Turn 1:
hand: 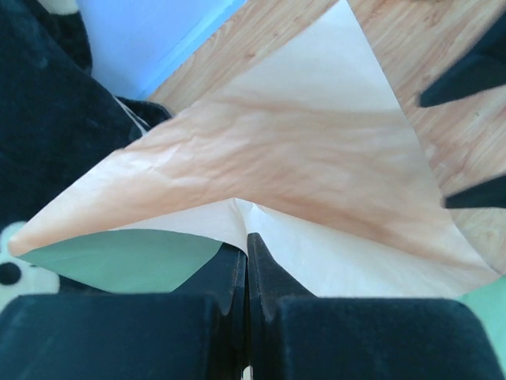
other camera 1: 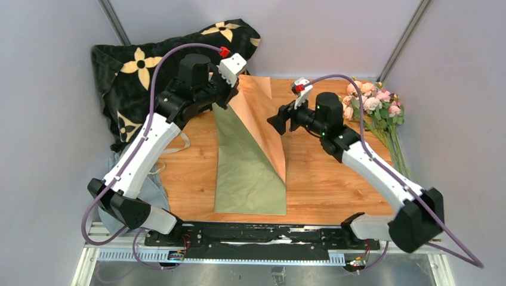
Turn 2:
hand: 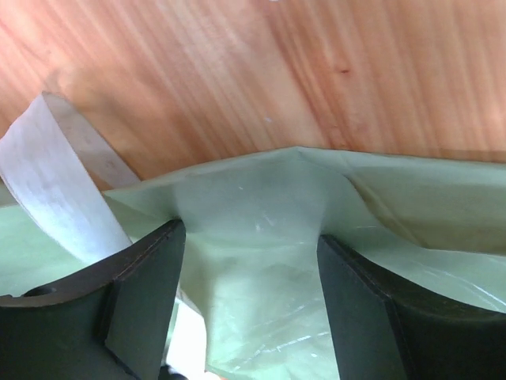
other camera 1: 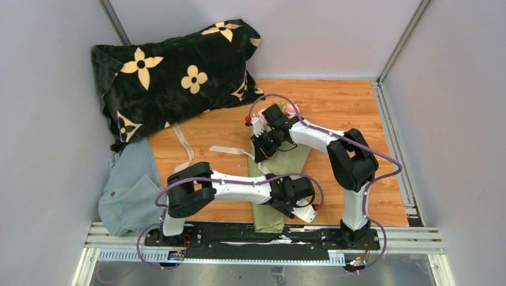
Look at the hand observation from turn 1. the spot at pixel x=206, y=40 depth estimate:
604 mm
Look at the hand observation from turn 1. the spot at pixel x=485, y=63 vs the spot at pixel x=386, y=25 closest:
The spot at pixel x=485, y=63
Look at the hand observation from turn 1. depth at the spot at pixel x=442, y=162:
473 mm
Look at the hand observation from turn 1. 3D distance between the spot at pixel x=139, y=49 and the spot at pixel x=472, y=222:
553 mm
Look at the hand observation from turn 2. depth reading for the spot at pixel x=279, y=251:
153 mm
